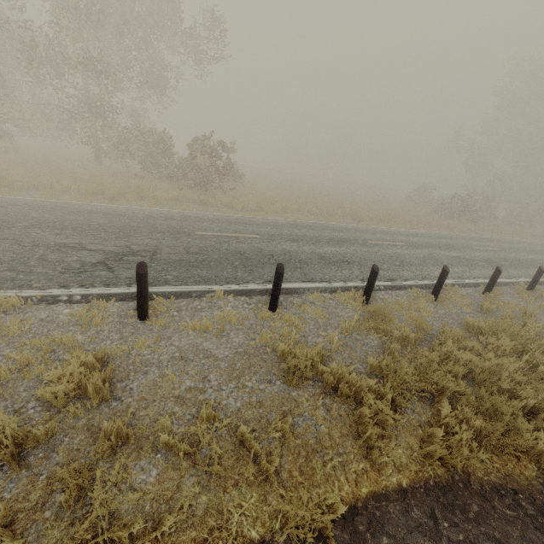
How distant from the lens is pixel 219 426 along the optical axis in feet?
9.83

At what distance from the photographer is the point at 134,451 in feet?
9.52

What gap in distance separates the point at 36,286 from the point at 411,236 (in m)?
15.9

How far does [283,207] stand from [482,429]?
15384 millimetres

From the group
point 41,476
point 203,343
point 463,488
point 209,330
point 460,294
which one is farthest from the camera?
point 460,294

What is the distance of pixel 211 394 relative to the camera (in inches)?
145

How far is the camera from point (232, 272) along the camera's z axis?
272 inches

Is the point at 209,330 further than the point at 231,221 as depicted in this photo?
No

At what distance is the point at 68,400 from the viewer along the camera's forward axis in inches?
129

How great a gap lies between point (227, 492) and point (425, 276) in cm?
894

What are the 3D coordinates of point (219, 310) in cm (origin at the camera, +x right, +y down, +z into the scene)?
(-107, 79, 561)

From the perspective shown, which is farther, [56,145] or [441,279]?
[56,145]

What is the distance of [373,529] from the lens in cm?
280

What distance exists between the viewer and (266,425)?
345 centimetres

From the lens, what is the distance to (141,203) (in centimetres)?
1267

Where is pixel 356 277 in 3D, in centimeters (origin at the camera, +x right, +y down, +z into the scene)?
(252, 15, 816)

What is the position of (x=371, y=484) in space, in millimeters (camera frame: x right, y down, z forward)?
(1146, 2462, 3163)

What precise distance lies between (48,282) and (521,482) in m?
8.03

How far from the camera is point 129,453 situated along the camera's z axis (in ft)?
9.45

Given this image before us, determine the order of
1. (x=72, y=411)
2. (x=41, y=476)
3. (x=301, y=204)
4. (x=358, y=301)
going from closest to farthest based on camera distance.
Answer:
(x=41, y=476)
(x=72, y=411)
(x=358, y=301)
(x=301, y=204)

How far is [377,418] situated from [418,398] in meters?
1.08

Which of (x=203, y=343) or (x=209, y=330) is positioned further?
(x=209, y=330)
